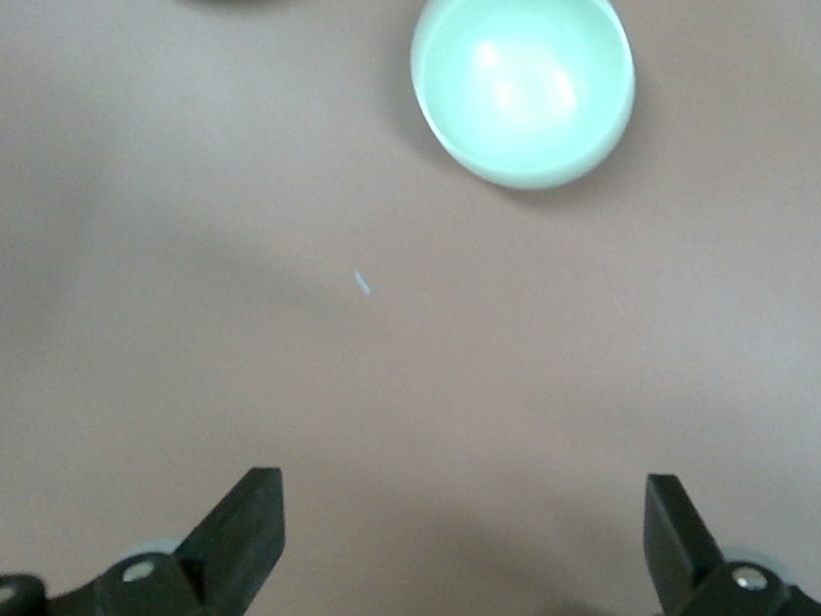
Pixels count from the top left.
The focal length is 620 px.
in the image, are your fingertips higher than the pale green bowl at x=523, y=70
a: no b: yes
a
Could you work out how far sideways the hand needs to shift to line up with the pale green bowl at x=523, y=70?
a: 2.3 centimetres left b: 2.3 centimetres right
b
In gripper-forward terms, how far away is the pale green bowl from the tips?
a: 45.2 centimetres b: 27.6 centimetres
b
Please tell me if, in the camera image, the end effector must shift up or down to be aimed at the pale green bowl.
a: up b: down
a
